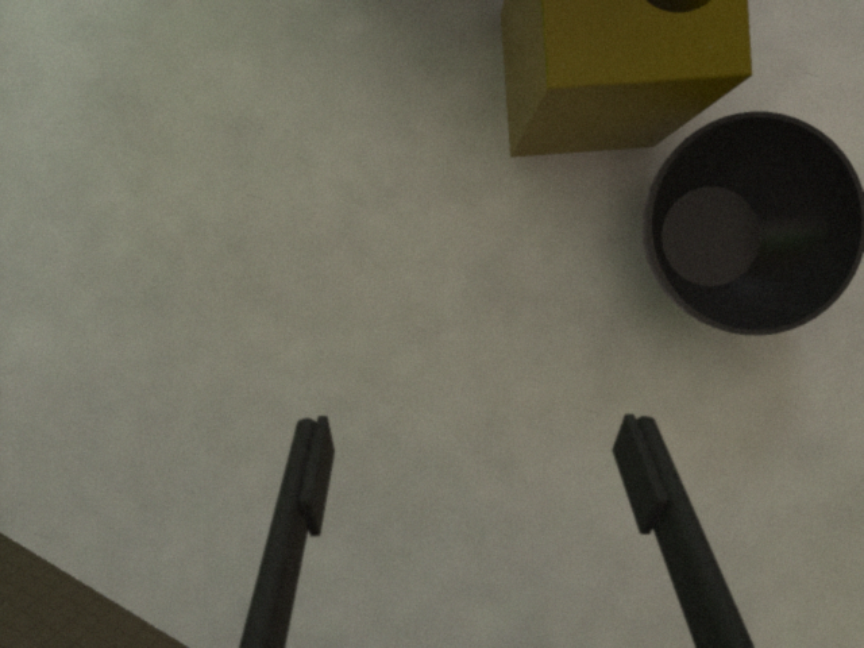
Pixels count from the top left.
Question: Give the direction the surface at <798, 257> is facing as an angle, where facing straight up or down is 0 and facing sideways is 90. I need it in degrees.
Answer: 54°

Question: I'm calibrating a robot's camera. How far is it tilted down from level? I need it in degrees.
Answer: 89°

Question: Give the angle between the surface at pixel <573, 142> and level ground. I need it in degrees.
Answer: 90°

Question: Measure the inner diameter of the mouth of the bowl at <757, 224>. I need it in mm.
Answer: 85 mm

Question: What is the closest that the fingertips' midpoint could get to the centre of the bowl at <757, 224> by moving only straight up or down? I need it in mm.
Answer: 137 mm

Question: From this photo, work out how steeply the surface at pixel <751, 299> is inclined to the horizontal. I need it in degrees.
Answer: 52°

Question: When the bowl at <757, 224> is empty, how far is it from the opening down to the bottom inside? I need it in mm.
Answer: 33 mm

